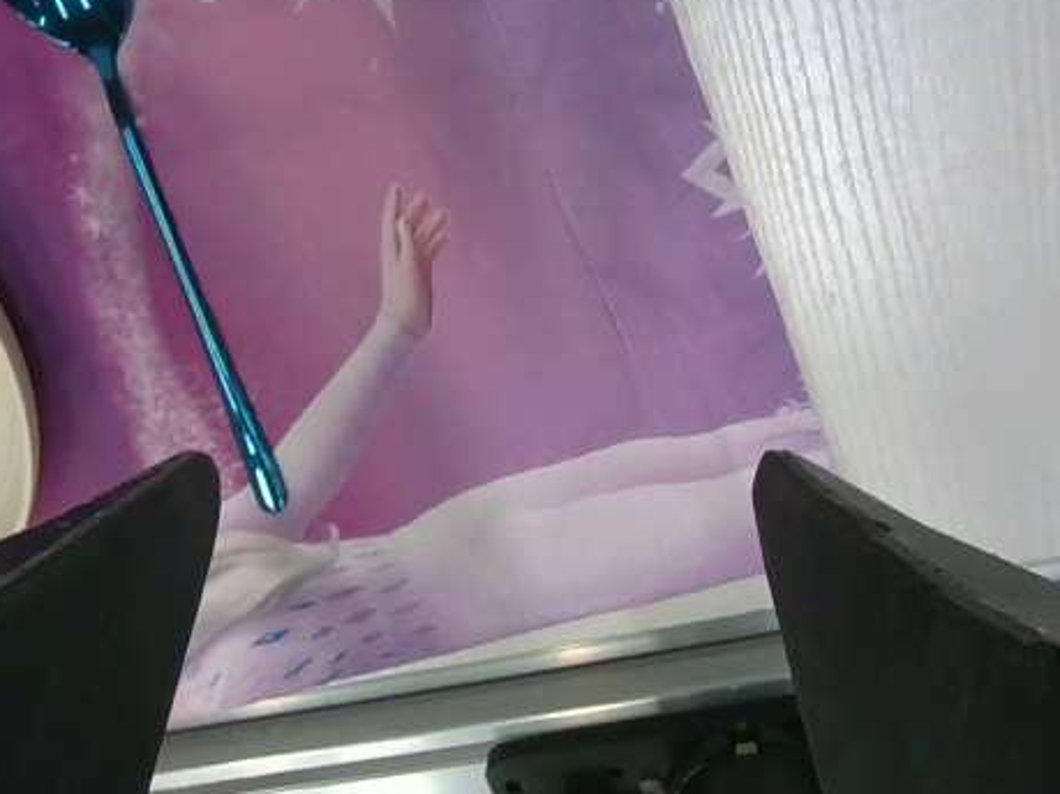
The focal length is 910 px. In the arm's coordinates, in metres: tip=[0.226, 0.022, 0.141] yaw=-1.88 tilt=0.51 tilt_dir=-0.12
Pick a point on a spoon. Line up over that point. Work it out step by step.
Spoon: at (139, 153)
Going straight down, the gripper lands at: (531, 256)
Gap right in the image ~ -0.115 m
Gap up in the image ~ 0.027 m
Image right, in the arm's axes = (cos(yaw), sin(yaw)) = (cos(-1.88), sin(-1.88)) = (-0.304, -0.953)
Image up, in the arm's axes = (-sin(yaw), cos(yaw)) = (0.953, -0.304)
Move = gap right * image right + gap up * image up = -0.115 * (-0.304, -0.953) + 0.027 * (0.953, -0.304) = (0.061, 0.101) m
New position = tip + move = (0.226, 0.022) + (0.061, 0.101) = (0.287, 0.123) m
Distance to move = sqrt(0.061**2 + 0.101**2) = 0.118 m
Already lined up (within 0.02 m)? 0.118 >= 0.02, so no
